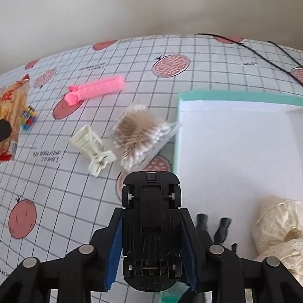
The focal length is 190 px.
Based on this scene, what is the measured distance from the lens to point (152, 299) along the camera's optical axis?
15.5 cm

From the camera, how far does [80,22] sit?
0.452 meters

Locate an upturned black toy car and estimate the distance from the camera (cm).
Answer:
(151,229), 9.9 cm

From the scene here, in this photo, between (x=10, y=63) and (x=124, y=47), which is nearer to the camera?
(x=124, y=47)

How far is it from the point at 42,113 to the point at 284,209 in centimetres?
41.9

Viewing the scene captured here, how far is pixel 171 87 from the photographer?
29.1 centimetres

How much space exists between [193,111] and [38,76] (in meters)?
0.443

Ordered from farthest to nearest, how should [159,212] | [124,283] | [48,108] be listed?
[48,108], [124,283], [159,212]

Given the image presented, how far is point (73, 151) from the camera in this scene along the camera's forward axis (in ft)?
0.885

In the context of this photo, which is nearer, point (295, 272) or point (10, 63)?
point (295, 272)

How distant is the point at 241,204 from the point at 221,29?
431 mm

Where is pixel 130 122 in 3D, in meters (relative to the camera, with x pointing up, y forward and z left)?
(0.034, 0.226, 0.025)

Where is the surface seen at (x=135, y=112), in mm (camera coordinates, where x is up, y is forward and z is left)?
(49, 236, 20)

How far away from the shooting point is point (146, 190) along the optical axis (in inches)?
4.18

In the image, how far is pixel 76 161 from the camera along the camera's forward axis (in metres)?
0.260

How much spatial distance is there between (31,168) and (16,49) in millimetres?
623

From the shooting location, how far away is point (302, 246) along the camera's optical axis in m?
0.109

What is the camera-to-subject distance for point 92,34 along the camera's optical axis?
0.488 m
